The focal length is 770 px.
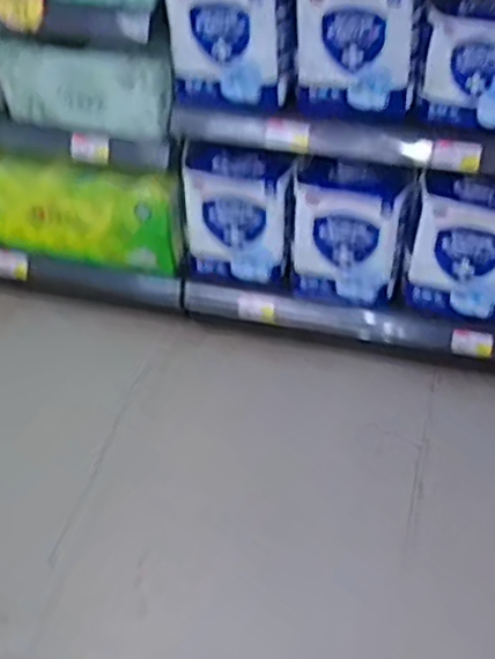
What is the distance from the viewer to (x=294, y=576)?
1.829 m

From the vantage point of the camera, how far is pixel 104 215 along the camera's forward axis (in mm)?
1774

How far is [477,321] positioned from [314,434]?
1.610 ft

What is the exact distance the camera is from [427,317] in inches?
68.80

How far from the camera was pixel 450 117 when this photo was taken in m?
1.456

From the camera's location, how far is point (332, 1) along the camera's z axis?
1340mm

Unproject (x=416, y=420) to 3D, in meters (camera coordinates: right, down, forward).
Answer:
(0.415, 0.218, 1.854)

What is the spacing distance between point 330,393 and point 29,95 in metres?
0.993

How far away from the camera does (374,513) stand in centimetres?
182.6

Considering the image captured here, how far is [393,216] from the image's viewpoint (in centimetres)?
158.9

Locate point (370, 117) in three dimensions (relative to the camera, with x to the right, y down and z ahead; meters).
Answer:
(0.242, -0.413, 1.473)

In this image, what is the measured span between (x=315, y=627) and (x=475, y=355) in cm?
72.2

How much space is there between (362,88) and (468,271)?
1.541 ft

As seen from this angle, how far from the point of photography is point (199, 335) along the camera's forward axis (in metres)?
1.960

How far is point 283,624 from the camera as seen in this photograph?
1766 millimetres

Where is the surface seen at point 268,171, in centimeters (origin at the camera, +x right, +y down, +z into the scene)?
(4.8, -33.1, 159.8)
